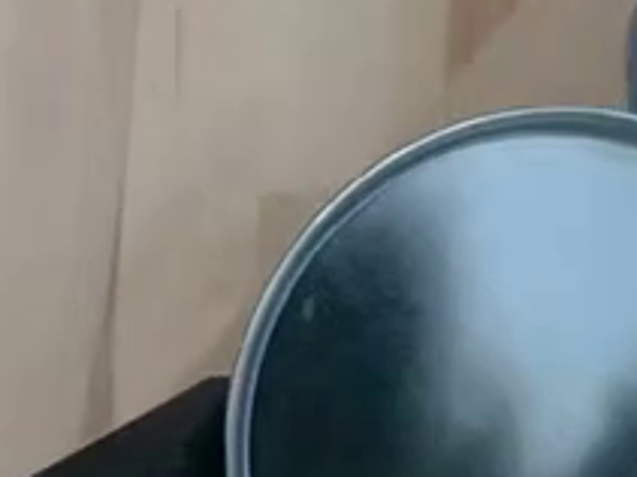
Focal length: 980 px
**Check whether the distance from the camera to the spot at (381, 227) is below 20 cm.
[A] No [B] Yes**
[B] Yes

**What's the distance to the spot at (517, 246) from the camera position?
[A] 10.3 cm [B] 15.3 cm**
[A] 10.3 cm

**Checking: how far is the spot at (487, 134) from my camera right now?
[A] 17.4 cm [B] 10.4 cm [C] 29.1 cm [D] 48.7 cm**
[B] 10.4 cm

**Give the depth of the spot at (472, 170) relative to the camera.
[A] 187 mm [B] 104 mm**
[B] 104 mm

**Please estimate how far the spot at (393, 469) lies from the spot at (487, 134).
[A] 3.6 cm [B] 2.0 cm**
[A] 3.6 cm

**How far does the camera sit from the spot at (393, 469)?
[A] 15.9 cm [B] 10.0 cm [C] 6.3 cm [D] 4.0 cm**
[B] 10.0 cm

